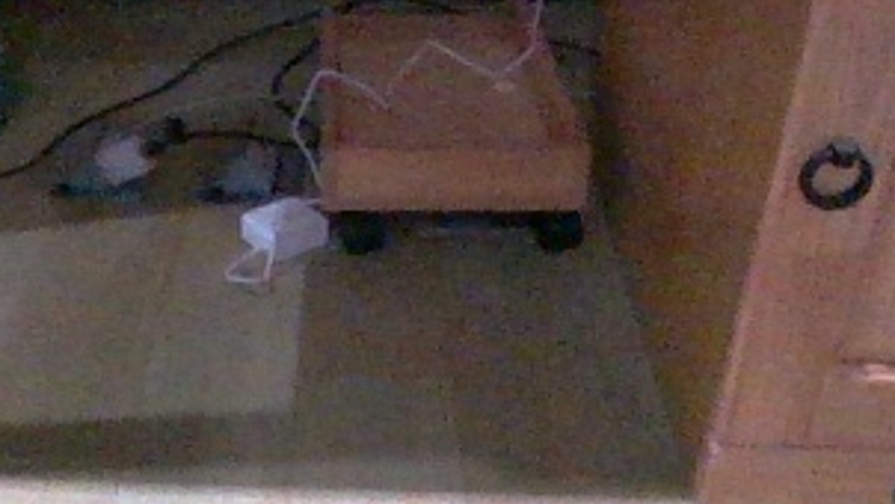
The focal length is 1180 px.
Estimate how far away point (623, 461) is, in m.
0.88
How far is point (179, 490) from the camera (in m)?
0.87
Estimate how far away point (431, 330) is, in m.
1.02
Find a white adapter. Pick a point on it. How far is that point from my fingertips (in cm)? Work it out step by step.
Where the fingertips would meet: pixel (405, 486), depth ≈ 10.0 cm
White adapter: pixel (283, 229), depth ≈ 111.1 cm
Ahead = object depth − fingertip depth = 111.1 − 10.0 = 101.1 cm
Right of the fingertips ≈ -3.6 cm
Down from the fingertips ≈ -1.5 cm
Distance = √(ahead² + right² + down²) = √(101.1² + (-3.6)² + (-1.5)²) = 101.2 cm
